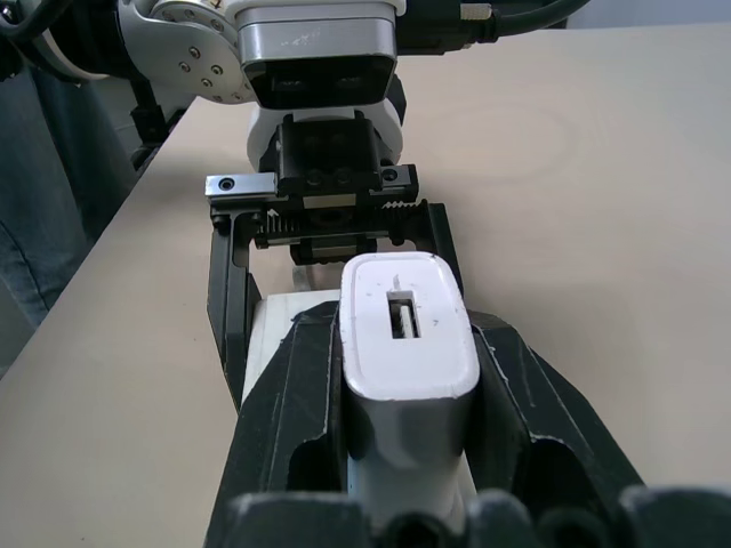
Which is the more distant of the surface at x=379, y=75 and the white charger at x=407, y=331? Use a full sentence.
Between the white charger at x=407, y=331 and the surface at x=379, y=75, the one that lies farther from the camera is the surface at x=379, y=75.

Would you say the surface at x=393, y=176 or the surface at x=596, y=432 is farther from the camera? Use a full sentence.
As for the surface at x=393, y=176 and the surface at x=596, y=432, the farther away is the surface at x=393, y=176.

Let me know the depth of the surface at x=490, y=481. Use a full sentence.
The distance from the camera to the surface at x=490, y=481 is 68mm.

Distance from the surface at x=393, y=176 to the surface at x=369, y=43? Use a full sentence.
From the surface at x=369, y=43 to the surface at x=393, y=176 it is 56mm.

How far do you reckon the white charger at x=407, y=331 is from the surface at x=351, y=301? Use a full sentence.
A string stretched from the white charger at x=407, y=331 to the surface at x=351, y=301 would measure 12mm.

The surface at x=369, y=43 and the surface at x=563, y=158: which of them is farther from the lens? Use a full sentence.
Of the surface at x=369, y=43 and the surface at x=563, y=158, the more distant from the viewpoint is the surface at x=563, y=158.

